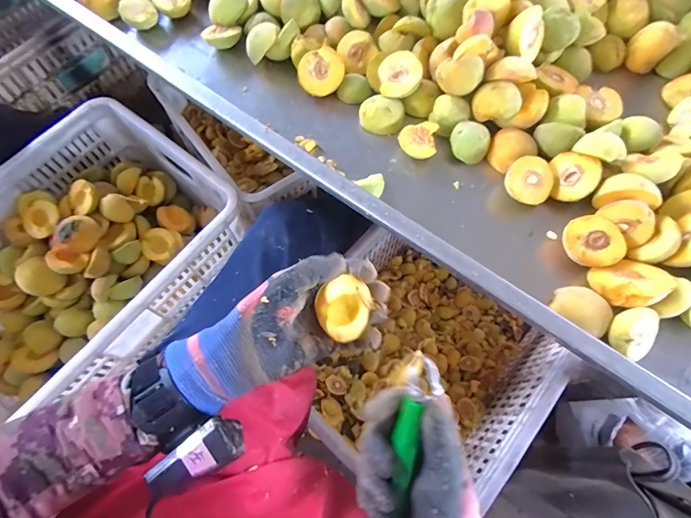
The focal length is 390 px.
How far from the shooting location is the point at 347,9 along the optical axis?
1.772ft

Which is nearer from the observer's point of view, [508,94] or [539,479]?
[508,94]

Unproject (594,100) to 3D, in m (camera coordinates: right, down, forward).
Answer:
(0.340, -0.216, 0.531)

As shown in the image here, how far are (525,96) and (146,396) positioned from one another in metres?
0.554

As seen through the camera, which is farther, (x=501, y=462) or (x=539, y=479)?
(x=539, y=479)

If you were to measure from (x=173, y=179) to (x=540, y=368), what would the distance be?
72.9 cm

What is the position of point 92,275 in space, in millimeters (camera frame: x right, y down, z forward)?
(-418, 27, 641)

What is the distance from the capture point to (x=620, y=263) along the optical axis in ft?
1.477

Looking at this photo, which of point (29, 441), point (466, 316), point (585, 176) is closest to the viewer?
point (29, 441)

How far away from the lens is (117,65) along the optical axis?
92.3cm

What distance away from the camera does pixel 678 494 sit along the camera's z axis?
50.3 centimetres

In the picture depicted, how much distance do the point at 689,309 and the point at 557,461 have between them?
28.6 centimetres

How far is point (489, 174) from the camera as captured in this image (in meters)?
0.519

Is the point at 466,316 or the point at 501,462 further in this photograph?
the point at 466,316

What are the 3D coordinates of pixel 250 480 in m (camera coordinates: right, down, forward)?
(-0.090, 0.211, 0.371)

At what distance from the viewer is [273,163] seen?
70.2cm

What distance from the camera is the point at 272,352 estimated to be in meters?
0.305

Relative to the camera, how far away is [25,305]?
69.5 centimetres

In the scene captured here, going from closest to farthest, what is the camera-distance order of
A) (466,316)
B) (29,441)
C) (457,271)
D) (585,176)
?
(29,441) < (457,271) < (585,176) < (466,316)

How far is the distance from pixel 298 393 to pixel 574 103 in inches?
19.96

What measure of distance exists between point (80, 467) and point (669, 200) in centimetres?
66.0

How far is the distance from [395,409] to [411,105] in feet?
1.359

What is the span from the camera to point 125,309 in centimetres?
53.6
